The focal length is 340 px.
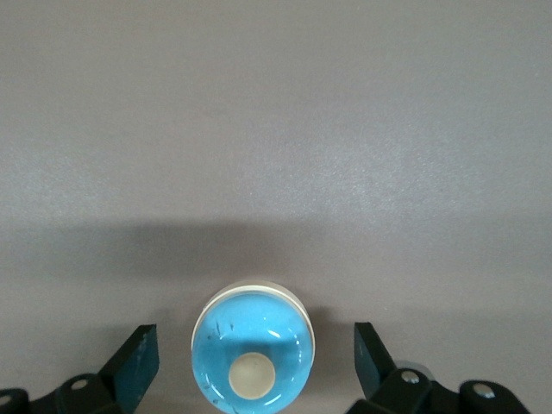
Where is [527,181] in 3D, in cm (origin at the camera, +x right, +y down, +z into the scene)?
(13.7, -1.5, 18.1)

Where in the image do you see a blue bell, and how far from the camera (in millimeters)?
(252, 363), 143 millimeters

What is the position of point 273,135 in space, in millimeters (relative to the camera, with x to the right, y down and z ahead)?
(-2, -40, 183)

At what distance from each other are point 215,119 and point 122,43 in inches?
2.65

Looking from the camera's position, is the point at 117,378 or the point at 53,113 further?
the point at 53,113

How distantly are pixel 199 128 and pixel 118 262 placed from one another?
86 millimetres

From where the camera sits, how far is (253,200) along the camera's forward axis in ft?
0.599

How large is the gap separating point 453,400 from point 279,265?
102 millimetres

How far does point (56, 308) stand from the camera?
0.600ft

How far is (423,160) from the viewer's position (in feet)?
0.597

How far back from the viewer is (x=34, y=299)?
7.20 inches

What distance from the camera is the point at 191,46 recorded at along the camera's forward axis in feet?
0.601

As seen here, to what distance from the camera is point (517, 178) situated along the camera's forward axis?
7.14 inches

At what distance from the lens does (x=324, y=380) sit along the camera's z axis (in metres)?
0.182

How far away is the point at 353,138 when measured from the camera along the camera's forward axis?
18.2 cm

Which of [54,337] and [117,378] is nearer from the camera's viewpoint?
[117,378]

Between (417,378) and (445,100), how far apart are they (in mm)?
146
